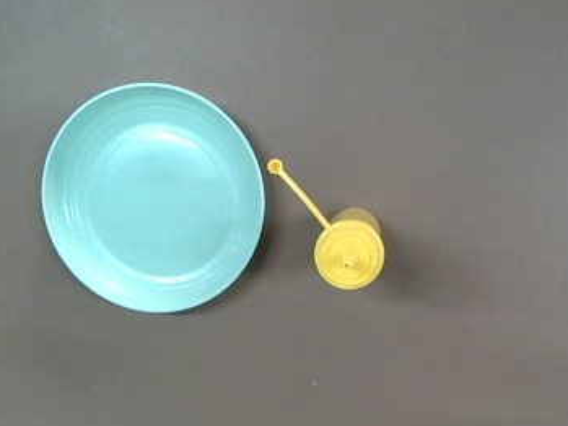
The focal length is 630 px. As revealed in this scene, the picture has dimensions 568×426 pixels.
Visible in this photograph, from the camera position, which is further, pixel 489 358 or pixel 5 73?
pixel 5 73

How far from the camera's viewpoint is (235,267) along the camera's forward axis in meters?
0.559

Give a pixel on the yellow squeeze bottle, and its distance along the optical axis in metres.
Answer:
[347,249], 0.419 metres

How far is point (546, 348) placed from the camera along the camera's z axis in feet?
1.784

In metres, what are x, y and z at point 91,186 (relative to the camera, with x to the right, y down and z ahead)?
(-0.171, -0.022, 0.586)

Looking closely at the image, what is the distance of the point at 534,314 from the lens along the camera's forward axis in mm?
544

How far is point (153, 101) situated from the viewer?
567 mm

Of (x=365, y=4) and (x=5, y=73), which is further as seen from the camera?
(x=5, y=73)

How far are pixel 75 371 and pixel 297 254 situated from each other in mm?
245

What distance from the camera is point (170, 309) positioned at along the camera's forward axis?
1.863 ft

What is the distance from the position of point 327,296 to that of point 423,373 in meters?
0.114

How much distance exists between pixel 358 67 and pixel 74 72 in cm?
25.3

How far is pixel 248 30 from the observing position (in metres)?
0.568

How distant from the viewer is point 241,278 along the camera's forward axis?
582 millimetres

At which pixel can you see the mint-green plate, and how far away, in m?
(153, 197), 0.581 m

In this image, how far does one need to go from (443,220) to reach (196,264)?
0.740ft

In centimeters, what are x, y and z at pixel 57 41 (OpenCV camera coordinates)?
(-19.8, -15.0, 59.3)

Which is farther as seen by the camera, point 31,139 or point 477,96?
point 31,139

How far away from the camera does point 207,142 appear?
0.568m
